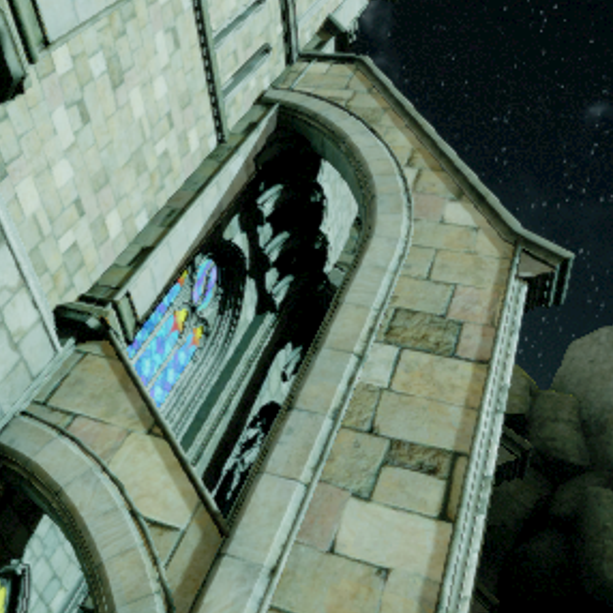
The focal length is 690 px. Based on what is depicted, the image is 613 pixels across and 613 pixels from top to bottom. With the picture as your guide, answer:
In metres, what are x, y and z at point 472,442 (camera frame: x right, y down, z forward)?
(1.71, 1.38, 7.17)

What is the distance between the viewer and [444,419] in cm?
750

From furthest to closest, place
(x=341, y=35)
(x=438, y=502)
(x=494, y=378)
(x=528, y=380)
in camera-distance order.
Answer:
(x=528, y=380)
(x=341, y=35)
(x=494, y=378)
(x=438, y=502)

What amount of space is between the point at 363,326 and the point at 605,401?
13.4 metres

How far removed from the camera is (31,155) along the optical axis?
8025 millimetres

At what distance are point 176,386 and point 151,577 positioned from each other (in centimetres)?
685

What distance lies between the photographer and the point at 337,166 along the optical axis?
40.7 feet

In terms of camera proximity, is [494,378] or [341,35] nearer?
[494,378]

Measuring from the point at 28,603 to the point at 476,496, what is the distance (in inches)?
256

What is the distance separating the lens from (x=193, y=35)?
10.9 m

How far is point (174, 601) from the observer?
20.7 ft

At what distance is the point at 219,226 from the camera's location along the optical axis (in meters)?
12.8

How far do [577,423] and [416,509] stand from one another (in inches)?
565

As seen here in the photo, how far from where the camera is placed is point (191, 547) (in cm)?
668

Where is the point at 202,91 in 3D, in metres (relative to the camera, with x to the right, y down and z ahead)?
(-1.78, -3.70, 11.52)

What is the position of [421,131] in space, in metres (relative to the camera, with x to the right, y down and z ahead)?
(2.04, -3.13, 12.07)

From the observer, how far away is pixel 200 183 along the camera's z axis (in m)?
11.5

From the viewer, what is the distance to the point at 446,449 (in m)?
7.22

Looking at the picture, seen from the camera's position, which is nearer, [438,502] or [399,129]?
[438,502]

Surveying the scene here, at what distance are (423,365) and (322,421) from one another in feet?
4.70

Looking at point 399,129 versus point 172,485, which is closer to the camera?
point 172,485

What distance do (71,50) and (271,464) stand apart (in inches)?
218

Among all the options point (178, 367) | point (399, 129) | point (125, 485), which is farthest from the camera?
point (178, 367)
